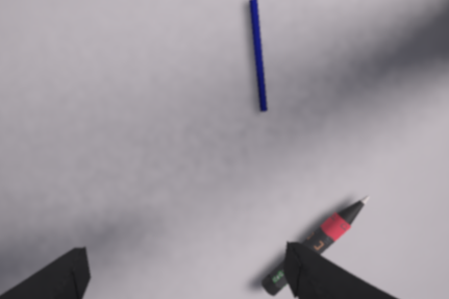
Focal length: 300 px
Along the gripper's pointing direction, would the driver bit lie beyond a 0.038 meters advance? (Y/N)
Y
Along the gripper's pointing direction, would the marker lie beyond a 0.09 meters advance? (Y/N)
N
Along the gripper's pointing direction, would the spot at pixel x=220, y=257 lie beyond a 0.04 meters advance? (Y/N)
Y
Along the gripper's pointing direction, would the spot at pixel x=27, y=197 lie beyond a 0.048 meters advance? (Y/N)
Y
